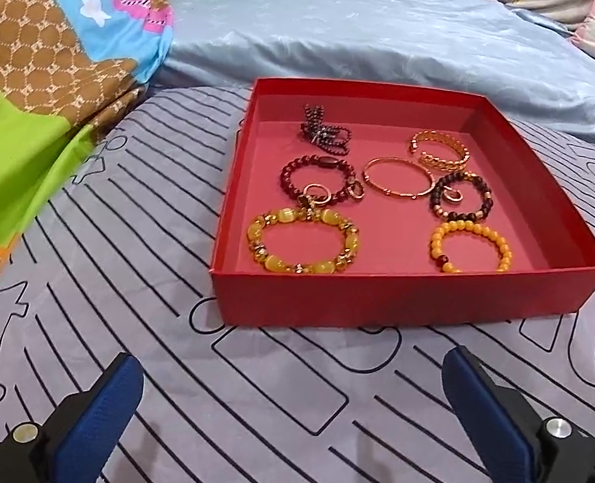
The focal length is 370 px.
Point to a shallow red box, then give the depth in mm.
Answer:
(405, 296), 181 mm

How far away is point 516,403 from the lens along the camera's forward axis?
0.07 m

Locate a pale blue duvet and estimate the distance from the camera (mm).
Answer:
(411,37), 526 mm

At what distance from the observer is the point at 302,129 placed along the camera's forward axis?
1.167 feet

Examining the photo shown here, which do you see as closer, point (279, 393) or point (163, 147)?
point (279, 393)

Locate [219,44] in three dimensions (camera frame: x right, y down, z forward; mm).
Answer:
(-109, -282, 471)

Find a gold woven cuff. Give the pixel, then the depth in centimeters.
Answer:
(442, 150), 34.2 centimeters

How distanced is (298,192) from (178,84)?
353mm

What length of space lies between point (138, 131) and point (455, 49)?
1.611 feet

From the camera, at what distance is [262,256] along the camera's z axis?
23.5 cm

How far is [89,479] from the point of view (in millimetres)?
62

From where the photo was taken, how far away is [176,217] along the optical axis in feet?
0.88

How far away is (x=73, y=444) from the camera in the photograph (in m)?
0.06

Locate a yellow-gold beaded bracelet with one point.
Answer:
[302,241]

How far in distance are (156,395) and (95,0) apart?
0.54 metres

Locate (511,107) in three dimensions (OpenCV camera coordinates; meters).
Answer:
(0.327, -0.204, 0.477)

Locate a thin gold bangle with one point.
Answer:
(400, 177)

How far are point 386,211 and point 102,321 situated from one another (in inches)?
8.37

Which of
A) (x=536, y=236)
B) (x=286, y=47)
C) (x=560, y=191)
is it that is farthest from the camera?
(x=286, y=47)

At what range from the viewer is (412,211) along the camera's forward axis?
27.8cm

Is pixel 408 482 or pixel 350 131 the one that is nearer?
pixel 408 482

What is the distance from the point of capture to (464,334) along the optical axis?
20.4 centimetres

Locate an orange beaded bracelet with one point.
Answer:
[471,245]
